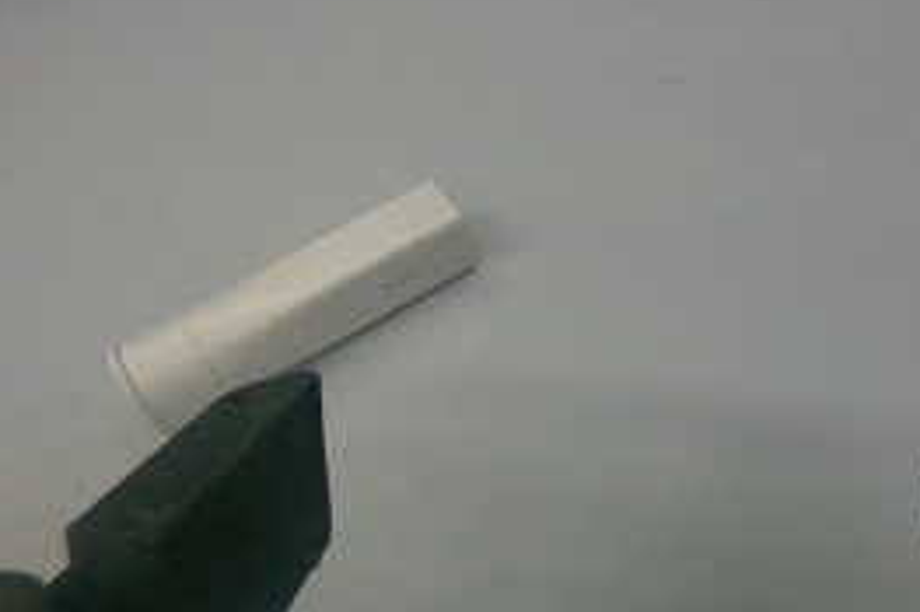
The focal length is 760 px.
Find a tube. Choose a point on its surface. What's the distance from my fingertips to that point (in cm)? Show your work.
Where the fingertips would meet: pixel (617, 420), depth ≈ 11.2 cm
Tube: pixel (299, 302), depth ≈ 18.1 cm
Forward = object depth − fingertip depth = 18.1 − 11.2 = 6.9 cm
Right of the fingertips ≈ -7.0 cm
Down from the fingertips ≈ -2.3 cm
Distance = √(forward² + right² + down²) = √(6.9² + (-7.0)² + (-2.3)²) = 10.1 cm
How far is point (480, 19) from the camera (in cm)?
26.8
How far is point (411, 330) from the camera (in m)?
0.196
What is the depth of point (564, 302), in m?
0.194
